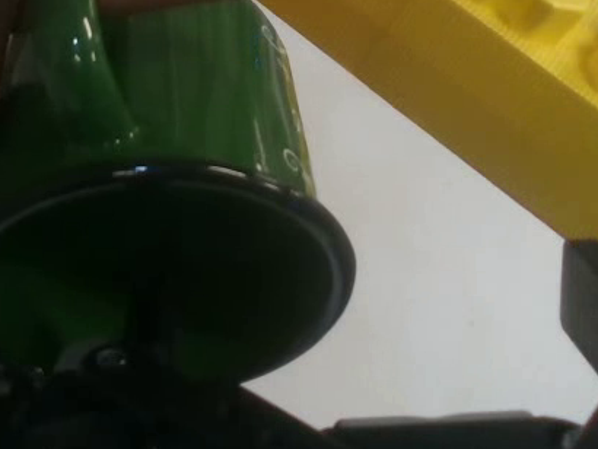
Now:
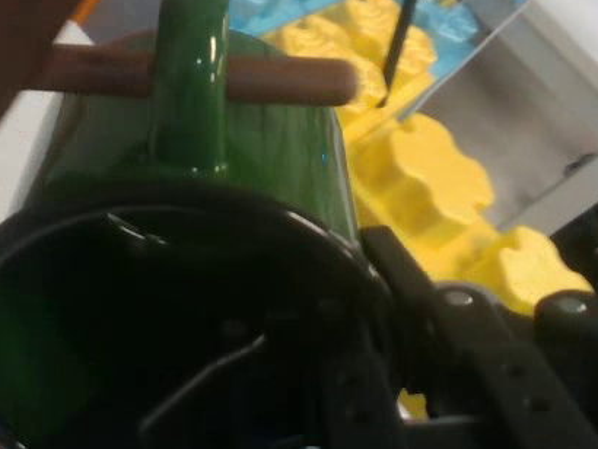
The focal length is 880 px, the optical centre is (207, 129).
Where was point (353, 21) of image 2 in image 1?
out of view
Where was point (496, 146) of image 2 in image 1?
out of view
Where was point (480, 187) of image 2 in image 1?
out of view
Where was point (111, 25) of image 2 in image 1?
out of view
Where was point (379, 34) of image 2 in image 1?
out of view
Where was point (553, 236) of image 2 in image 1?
out of view
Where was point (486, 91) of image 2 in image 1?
out of view
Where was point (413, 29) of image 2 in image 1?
out of view
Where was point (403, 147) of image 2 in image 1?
out of view
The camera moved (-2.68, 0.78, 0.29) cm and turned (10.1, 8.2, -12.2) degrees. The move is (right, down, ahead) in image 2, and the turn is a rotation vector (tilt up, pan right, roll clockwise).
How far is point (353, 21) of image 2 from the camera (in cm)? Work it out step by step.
Match in image 1: out of view, so can't triangulate
Depth by eye ≈ 100.1 cm
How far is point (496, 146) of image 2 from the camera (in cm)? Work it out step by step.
Match in image 1: out of view, so can't triangulate
Depth by eye ≈ 219.1 cm
